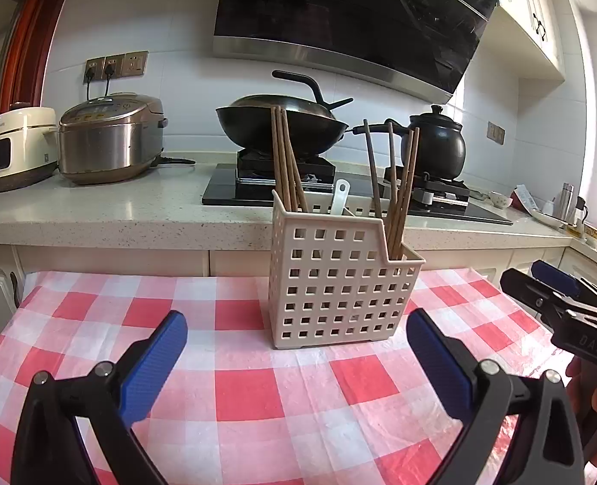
<question>How distant is the white spoon handle at x=339, y=198 from the black clay pot at x=440, y=144, in cm? Answer in JSON.</question>
<answer>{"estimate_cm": 54.7}</answer>
<question>How far apart, point to point, are the surface at x=335, y=30 and the speckled stone counter at x=126, y=213, in cm? Answer in JSON.</question>
<answer>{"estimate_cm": 77.0}</answer>
<question>Can you tell if the black clay pot at x=440, y=144 is more than 50 centimeters away from the camera? Answer in JSON.</question>
<answer>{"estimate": true}</answer>
<question>What distance separates the black wok at x=249, y=125 from the camera, in cm? Answer in JSON.</question>
<answer>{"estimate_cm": 47.8}</answer>
<question>Along the viewing direction, how far away is the white spoon handle at x=339, y=198, in cm? Answer in JSON.</question>
<answer>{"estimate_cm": 28.1}</answer>
<question>From where this photo was taken, how far away is the speckled stone counter at x=126, y=213, in cm? Answer in JSON.</question>
<answer>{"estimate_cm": 31.2}</answer>
<question>Pick the farther one: the steel rice cooker at x=111, y=138 or the cream perforated plastic utensil caddy at x=336, y=286. Answer in JSON.</question>
<answer>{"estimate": "steel rice cooker"}</answer>
<question>Is the surface at x=231, y=317 or the red-and-white checked tablecloth at x=251, y=389 the nearer one? Answer in JSON.</question>
<answer>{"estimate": "red-and-white checked tablecloth at x=251, y=389"}</answer>
